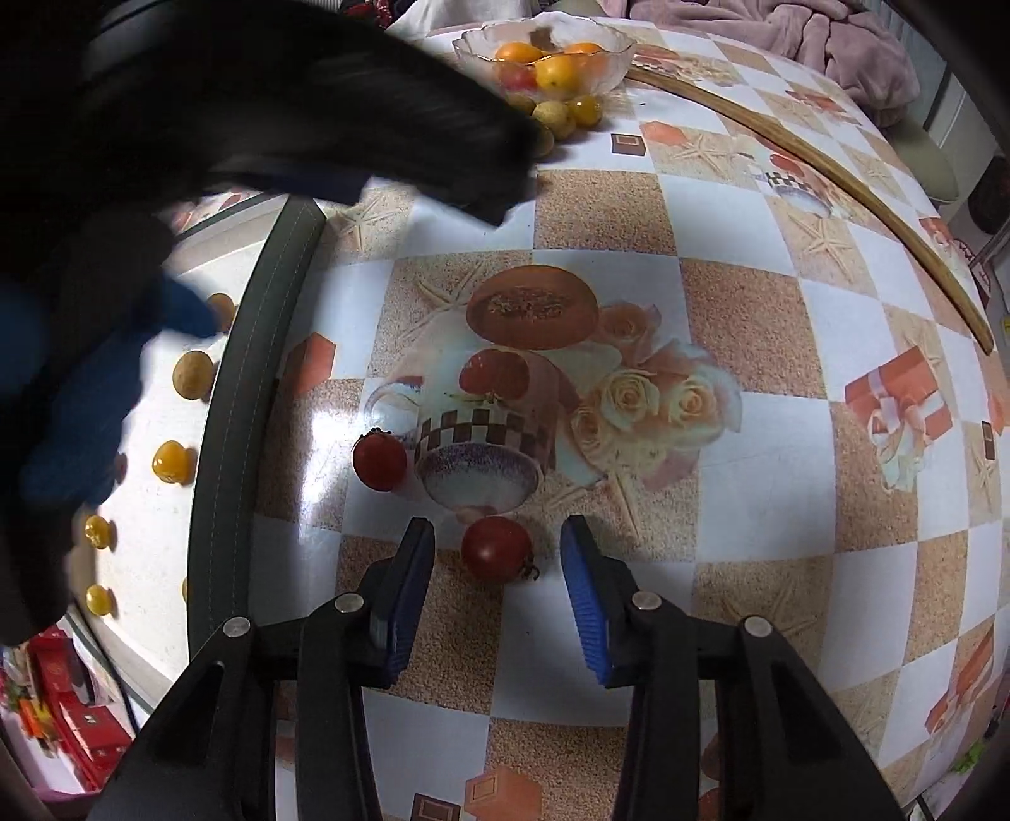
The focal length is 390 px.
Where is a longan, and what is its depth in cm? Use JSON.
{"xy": [193, 374], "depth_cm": 15.0}
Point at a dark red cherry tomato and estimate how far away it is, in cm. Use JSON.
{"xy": [497, 548], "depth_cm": 11.3}
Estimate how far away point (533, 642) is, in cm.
11.8
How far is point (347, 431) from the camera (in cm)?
15.1
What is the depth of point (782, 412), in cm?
12.2
